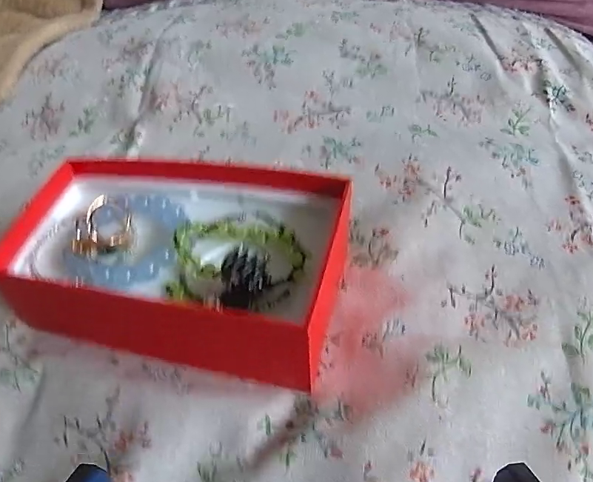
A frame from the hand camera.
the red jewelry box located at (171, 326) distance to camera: 19.3 cm
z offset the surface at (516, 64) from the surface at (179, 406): 17.4 cm
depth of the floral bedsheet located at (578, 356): 20.3 cm
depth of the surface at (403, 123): 35.1 cm
